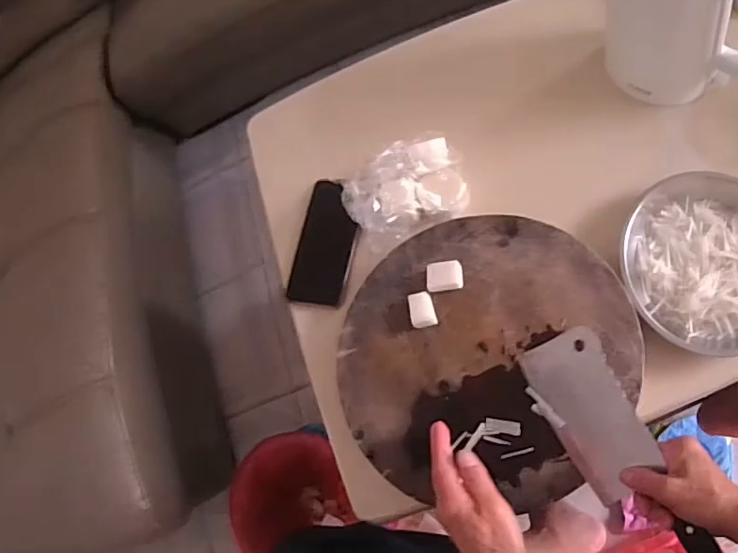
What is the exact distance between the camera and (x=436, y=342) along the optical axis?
0.589 metres

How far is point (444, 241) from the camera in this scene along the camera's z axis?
626 mm

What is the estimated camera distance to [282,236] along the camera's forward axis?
0.741 metres

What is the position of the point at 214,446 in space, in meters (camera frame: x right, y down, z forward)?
(-0.306, 0.320, 1.062)

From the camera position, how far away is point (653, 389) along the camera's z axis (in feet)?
1.657

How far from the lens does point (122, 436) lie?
0.826 m

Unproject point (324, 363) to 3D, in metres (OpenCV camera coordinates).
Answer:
(-0.050, 0.096, 0.636)

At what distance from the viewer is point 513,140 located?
69.3 cm

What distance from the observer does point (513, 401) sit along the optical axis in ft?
1.779

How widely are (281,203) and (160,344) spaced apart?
48.5 centimetres

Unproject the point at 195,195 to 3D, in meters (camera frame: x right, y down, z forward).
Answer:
(-0.443, -0.213, 1.427)

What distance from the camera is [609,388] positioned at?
484 mm

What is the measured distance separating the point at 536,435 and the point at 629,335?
136 mm

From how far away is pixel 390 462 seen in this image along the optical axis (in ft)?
1.848

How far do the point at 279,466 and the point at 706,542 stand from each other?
0.703m
